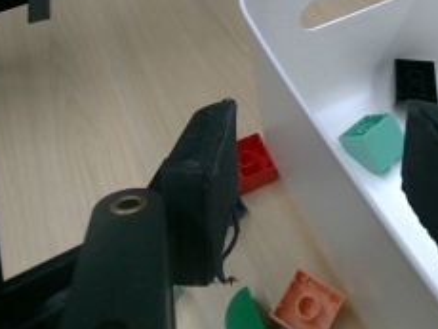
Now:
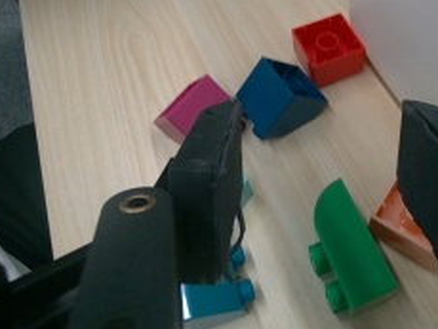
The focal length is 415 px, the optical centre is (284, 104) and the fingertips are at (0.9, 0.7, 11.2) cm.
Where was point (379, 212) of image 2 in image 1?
[277, 311]
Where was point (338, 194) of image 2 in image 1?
[243, 301]
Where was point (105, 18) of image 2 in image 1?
[61, 124]
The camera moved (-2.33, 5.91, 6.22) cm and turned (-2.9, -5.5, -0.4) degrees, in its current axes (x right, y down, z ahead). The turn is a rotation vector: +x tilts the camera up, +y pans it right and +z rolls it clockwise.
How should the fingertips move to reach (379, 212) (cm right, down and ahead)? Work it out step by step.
Same point in image 1: (277, 311)
Lens distortion: small
Corrected for the turn = (277, 311) rotated by (2.9, 5.5, 0.4) degrees = (315, 286)
Parallax in y = 286 - 212 = 74 px
Pixels from centre = 286 - 104 = 182 px
Depth = (focal length * move down - pixels from centre * move ahead) / parallax = (415 * 5.91 - 182 * 6.22) / 74 = (2452.65 - 1132.04) / 74 = 1320.61 / 74 = 17.8 cm
Right of the camera = (x - centre x) * depth / focal length = (379 - 284) * 17.8 / 415 = 4.1 cm
Down from the camera = (y - centre y) * depth / focal length = (212 - 104) * 17.8 / 415 = 4.6 cm
From the fingertips = (right, down, depth) - fingertips = (4.1, 4.6, 17.8) - (0.9, 0.7, 11.2) = (3.2, 3.9, 6.6) cm
Between the fingers? no
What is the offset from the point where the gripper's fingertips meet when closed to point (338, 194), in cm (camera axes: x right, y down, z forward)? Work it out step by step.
Same point in image 1: (243, 301)
Lens distortion: small
Corrected for the turn = (243, 301) rotated by (2.9, 5.5, 0.4) degrees = (282, 275)
Parallax in y = 275 - 194 = 81 px
Pixels from centre = 275 - 104 = 171 px
Depth = (focal length * move down - pixels from centre * move ahead) / parallax = (415 * 5.91 - 171 * 6.22) / 81 = (2452.65 - 1063.62) / 81 = 1389.03 / 81 = 17.1 cm
Right of the camera = (x - centre x) * depth / focal length = (338 - 284) * 17.1 / 415 = 2.2 cm
Down from the camera = (y - centre y) * depth / focal length = (194 - 104) * 17.1 / 415 = 3.7 cm
From the fingertips = (right, down, depth) - fingertips = (2.2, 3.7, 17.1) - (0.9, 0.7, 11.2) = (1.3, 3.0, 5.9) cm
Between the fingers? no
